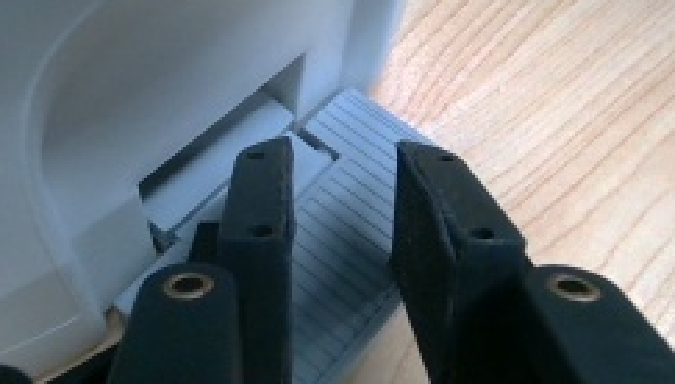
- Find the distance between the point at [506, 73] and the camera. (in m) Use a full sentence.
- The point at [506, 73] has a depth from the camera of 0.160 m.
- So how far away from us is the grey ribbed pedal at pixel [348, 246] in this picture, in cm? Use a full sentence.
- The range from the camera to the grey ribbed pedal at pixel [348, 246] is 10.4 cm.
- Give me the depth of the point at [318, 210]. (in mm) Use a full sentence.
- The point at [318, 210] is at a depth of 110 mm.
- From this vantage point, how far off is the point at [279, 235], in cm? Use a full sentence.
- Looking through the camera, the point at [279, 235] is about 7.5 cm away.
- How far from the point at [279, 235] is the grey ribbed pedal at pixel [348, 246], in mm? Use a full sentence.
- The grey ribbed pedal at pixel [348, 246] and the point at [279, 235] sit about 31 mm from each other.
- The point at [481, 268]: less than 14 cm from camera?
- Yep.
